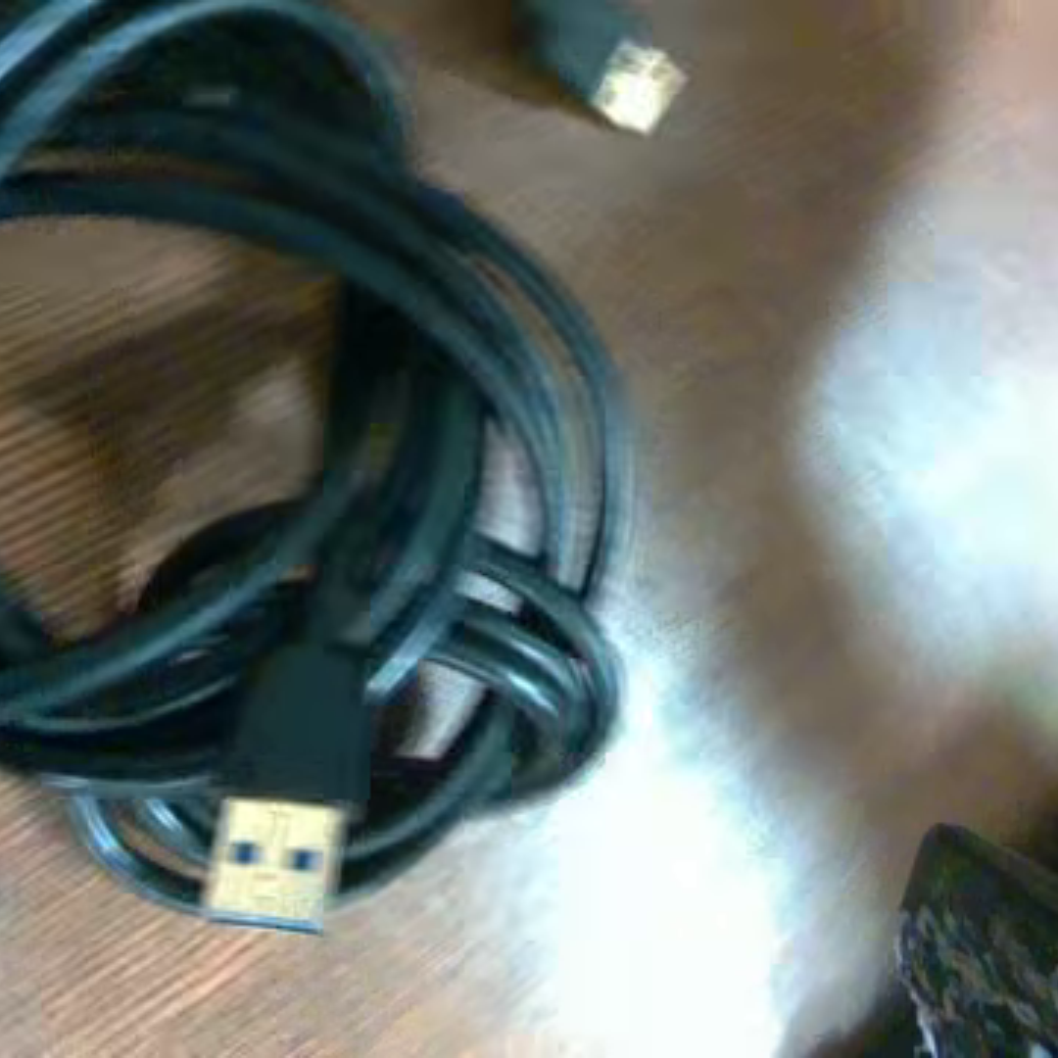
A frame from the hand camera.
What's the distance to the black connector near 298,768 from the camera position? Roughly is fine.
10 centimeters.
